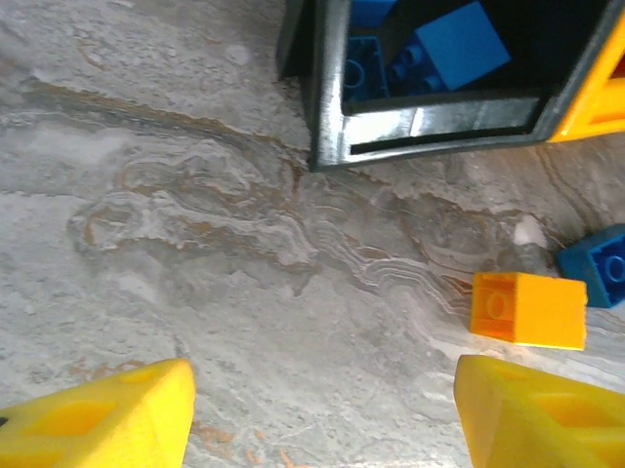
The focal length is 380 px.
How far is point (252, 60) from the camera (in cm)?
18.3
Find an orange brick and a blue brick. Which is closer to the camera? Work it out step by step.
Orange brick: pixel (520, 307), depth: about 16.8 cm
Blue brick: pixel (596, 260), depth: about 19.9 cm
Compare the depths: 16.8 < 19.9
Closer to the camera: orange brick
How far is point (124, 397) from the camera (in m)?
0.07
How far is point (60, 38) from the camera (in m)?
0.16
